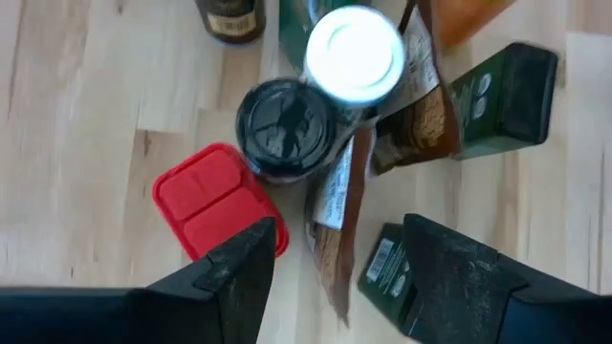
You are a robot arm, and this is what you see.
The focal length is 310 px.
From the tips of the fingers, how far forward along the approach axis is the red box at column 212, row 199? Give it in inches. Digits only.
1.6
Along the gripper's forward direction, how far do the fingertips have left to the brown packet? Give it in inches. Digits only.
1.2
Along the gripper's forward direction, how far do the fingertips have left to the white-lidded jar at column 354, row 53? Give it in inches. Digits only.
2.1
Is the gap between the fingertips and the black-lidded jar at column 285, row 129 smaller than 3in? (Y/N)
Y
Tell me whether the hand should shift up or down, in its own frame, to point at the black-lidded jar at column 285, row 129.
up
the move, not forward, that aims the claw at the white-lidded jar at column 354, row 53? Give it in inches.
right by 0.4 / up by 2.3
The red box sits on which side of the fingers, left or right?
left
